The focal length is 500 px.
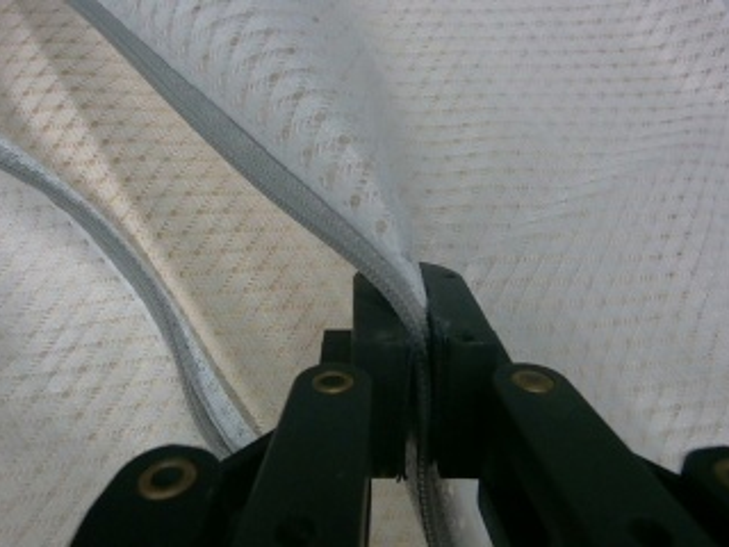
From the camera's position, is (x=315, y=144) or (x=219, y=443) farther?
(x=219, y=443)

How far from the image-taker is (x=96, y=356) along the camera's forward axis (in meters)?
0.136

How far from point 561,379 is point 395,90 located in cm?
12.4

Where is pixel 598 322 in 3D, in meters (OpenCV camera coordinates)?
(0.073, 0.015, 0.156)

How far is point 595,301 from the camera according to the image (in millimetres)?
157

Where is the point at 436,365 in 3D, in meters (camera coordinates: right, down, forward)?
(0.011, 0.015, 0.079)

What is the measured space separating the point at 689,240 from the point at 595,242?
34 millimetres

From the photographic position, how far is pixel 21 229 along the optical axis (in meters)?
0.143

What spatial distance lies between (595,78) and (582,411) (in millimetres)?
153

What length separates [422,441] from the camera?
8.2cm

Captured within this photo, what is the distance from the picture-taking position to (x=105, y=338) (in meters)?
0.137

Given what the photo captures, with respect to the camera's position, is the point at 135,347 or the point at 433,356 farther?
the point at 135,347

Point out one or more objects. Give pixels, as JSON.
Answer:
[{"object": "mesh", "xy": [561, 147]}]

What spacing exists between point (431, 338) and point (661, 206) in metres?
0.128

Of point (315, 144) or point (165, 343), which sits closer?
point (315, 144)

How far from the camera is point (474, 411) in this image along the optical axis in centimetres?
7.6

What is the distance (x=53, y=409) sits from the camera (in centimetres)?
13.1

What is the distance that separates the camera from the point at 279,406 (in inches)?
5.47
